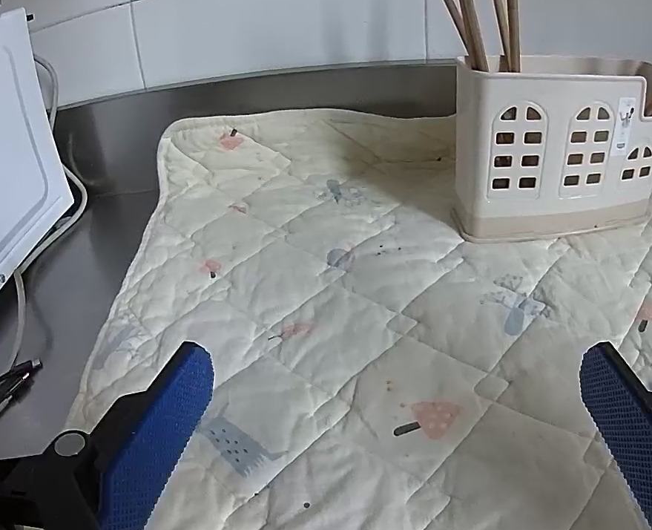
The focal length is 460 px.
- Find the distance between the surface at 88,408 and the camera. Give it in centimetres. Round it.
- 26 cm.
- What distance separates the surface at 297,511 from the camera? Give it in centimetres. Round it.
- 20 cm.
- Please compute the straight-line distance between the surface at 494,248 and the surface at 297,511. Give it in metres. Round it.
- 0.25 m.
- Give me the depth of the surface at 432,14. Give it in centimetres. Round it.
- 42 cm.
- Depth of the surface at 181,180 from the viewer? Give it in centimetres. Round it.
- 49 cm.
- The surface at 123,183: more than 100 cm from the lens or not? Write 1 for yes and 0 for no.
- 0
